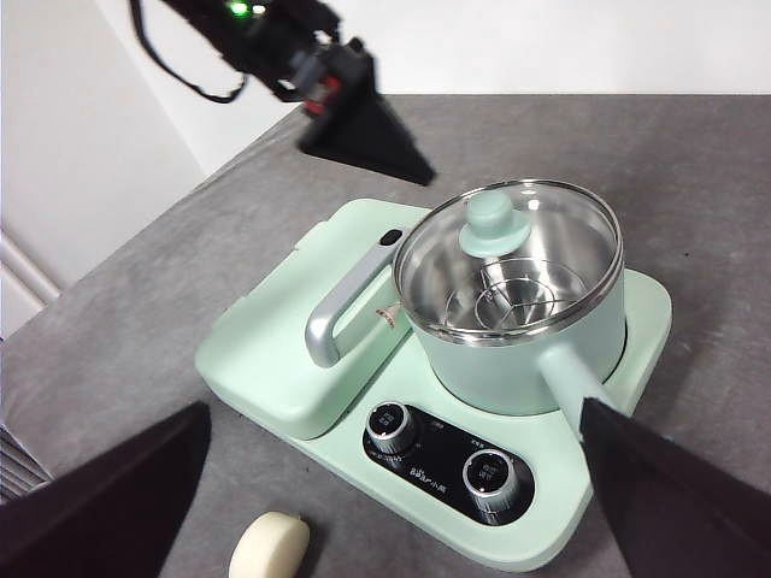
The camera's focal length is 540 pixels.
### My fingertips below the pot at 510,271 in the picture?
yes

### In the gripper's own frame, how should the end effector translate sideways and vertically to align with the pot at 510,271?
right by 8.4 centimeters; down by 6.1 centimeters

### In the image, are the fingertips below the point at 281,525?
no

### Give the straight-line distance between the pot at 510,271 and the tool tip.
28.9 centimeters

